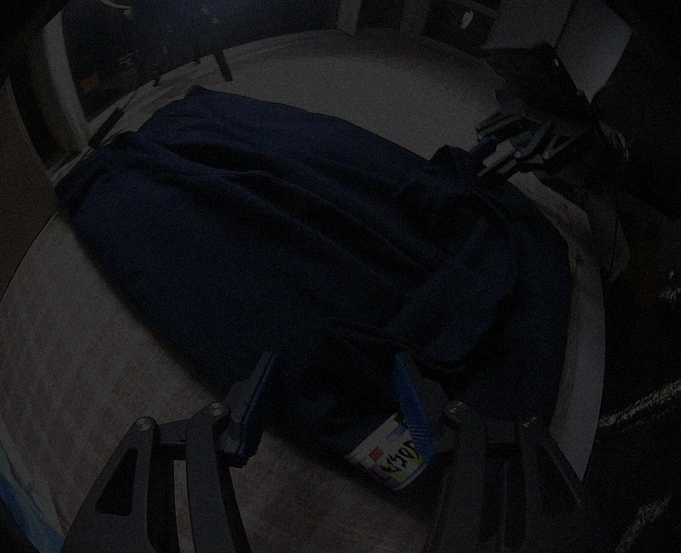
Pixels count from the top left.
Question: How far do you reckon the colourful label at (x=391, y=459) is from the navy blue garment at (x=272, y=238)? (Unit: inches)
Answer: ~5.5 inches.

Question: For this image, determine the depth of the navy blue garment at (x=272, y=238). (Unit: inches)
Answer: ~6.2 inches.

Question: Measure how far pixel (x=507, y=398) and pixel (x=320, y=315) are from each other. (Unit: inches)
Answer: ~4.9 inches.

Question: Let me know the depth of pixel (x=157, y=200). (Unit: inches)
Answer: ~6.5 inches.

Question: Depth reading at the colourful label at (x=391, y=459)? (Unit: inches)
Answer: ~4.0 inches.

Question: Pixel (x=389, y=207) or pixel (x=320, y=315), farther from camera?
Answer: Pixel (x=389, y=207).

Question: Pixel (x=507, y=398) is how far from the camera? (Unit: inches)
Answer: ~4.8 inches.

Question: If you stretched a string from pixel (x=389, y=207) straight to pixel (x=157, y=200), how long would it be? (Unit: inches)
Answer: ~7.3 inches.

